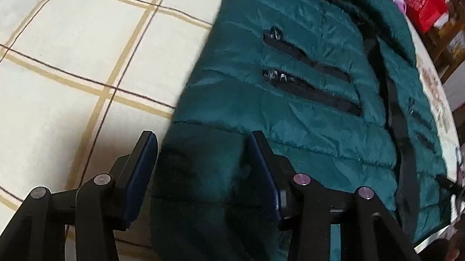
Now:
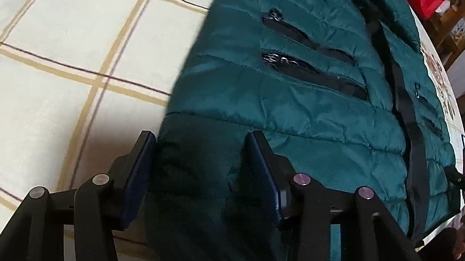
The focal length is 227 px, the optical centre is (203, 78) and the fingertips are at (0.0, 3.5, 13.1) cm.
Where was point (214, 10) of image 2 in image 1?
[218, 26]
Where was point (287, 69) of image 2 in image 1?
[285, 86]
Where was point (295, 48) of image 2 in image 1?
[294, 66]
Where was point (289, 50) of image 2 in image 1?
[288, 67]
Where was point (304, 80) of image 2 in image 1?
[302, 97]
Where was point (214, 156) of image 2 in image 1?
[216, 163]
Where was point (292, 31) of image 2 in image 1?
[291, 48]
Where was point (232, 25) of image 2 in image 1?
[235, 41]
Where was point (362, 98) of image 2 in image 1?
[356, 114]
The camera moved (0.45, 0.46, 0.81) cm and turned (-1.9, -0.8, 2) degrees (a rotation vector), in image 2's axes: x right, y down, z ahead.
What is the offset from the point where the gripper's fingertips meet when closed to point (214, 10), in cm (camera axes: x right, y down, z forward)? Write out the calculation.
In image 1: (218, 26)
Lens distortion: small
With the camera's turn undone = (218, 26) rotated by (1.9, 0.8, -2) degrees = (219, 17)
Parallax in y = 17 - 10 = 7 px, too small to triangulate
Depth by eye ≈ 16.3 cm
Right of the camera ≈ 0.8 cm
Down from the camera ≈ -5.1 cm
From the fingertips = (right, down, depth) - fingertips = (0.8, -5.1, 16.3) - (0.0, 3.5, 13.1) = (0.8, -8.6, 3.2) cm
Between the fingers? no
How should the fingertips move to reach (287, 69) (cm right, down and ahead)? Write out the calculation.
In image 1: (285, 86)
Lens distortion: small
With the camera's turn undone = (285, 86) rotated by (1.9, 0.8, -2) degrees = (289, 76)
Parallax in y = 76 - 69 = 7 px, too small to triangulate
Depth by eye ≈ 15.4 cm
Right of the camera ≈ 6.0 cm
Down from the camera ≈ -0.6 cm
From the fingertips = (right, down, depth) - fingertips = (6.0, -0.6, 15.4) - (0.0, 3.5, 13.1) = (6.0, -4.1, 2.3) cm
Between the fingers? no
